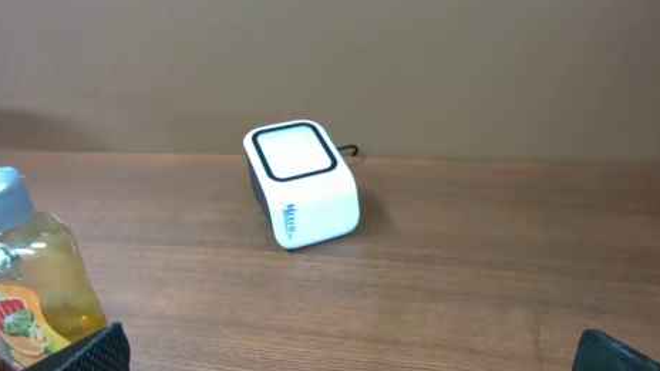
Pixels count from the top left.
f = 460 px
What depth would a depth sensor at the camera report for the spot at <232, 343>? Round it. Don't use digits.

thirty-five centimetres

Which is farther away in this picture, the spot at <140, 117> or the spot at <492, 115>?

the spot at <140, 117>

Of the two, the spot at <113, 87> and the spot at <406, 292>, which one is farther back?

the spot at <113, 87>

Need to know if the spot at <226, 370> is further from the camera than the spot at <208, 95>. True or false?

false

Checking: how far is the spot at <226, 370> from the spot at <208, 95>? Round it. Don't use digits.

forty-two centimetres

Based on this photo, what's the distance between the spot at <492, 115> and the spot at <232, 343>? Round it. Don't use digits.

forty-one centimetres

